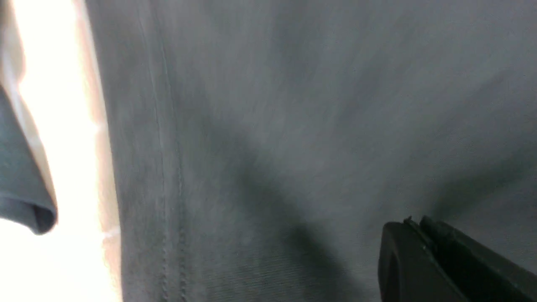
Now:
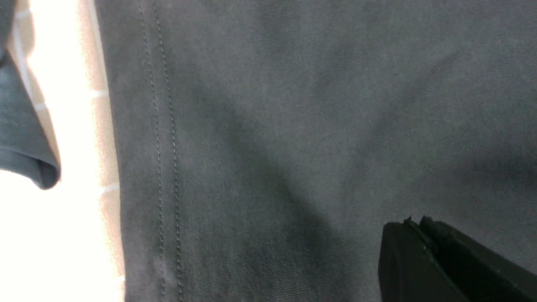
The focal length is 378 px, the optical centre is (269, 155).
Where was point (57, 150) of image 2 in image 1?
[53, 191]
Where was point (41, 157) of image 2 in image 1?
[36, 201]
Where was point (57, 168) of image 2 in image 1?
[54, 212]
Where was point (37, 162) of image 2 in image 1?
[32, 207]
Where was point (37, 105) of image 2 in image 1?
[32, 140]
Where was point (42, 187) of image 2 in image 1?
[38, 232]
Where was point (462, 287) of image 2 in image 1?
on the gripper
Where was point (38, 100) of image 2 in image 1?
[32, 133]
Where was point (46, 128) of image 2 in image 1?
[42, 167]
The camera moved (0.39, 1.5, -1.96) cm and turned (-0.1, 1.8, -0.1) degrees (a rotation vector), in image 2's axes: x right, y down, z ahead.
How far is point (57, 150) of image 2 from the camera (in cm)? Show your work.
Same point in image 1: (53, 191)
Lens distortion: small
Corrected for the turn = (53, 191) rotated by (0.1, -1.8, 0.1) degrees = (37, 191)
Shift in y = 191 - 150 = 41 px
Pixels from centre = 191 - 155 = 36 px
Depth = (focal length * move down - pixels from centre * move ahead) / shift = (378 * 1.5 - 36 * (-1.96)) / 41 = (567 - (-70.56)) / 41 = 637.56 / 41 = 15.6 cm
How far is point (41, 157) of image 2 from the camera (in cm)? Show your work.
Same point in image 1: (36, 201)
Lens distortion: small
Corrected for the turn = (36, 201) rotated by (0.1, -1.8, 0.1) degrees = (19, 201)
Shift in y = 201 - 157 = 44 px
Pixels from centre = 201 - 155 = 46 px
Depth = (focal length * move down - pixels from centre * move ahead) / shift = (378 * 1.5 - 46 * (-1.96)) / 44 = (567 - (-90.16)) / 44 = 657.16 / 44 = 14.9 cm
